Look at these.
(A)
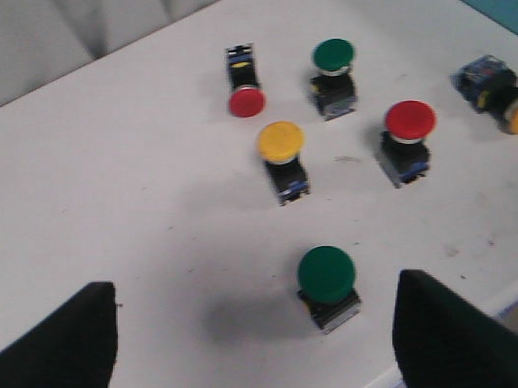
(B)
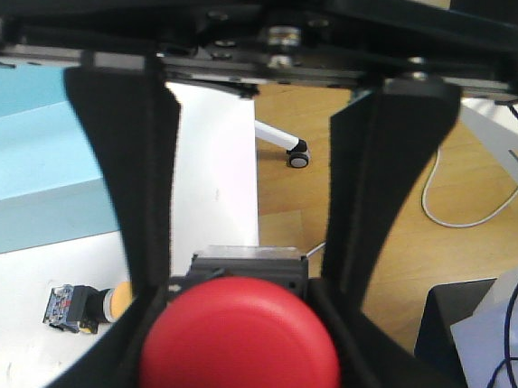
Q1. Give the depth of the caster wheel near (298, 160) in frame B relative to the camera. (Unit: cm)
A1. 143.8 cm or so.

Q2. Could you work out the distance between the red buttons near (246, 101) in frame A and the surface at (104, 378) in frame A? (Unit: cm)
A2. I get 39.0 cm.

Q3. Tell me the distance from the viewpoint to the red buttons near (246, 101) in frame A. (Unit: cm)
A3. About 46.8 cm from the camera.

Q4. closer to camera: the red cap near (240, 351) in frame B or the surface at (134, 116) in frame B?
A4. The red cap near (240, 351) in frame B, it seems.

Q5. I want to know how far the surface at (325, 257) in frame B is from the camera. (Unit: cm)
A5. Around 13.9 cm.

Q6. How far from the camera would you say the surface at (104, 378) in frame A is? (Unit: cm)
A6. That's 10.1 cm.

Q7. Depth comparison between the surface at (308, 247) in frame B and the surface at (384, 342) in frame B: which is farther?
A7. Looks like the surface at (308, 247) in frame B.

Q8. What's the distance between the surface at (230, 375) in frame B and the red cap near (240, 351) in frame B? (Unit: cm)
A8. They're about 0.4 cm apart.

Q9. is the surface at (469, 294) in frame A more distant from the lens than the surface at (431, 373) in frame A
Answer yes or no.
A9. yes

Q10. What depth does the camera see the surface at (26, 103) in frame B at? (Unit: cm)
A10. It's roughly 59.9 cm from the lens.

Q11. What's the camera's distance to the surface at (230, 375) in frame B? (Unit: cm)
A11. Roughly 7.9 cm from the viewpoint.

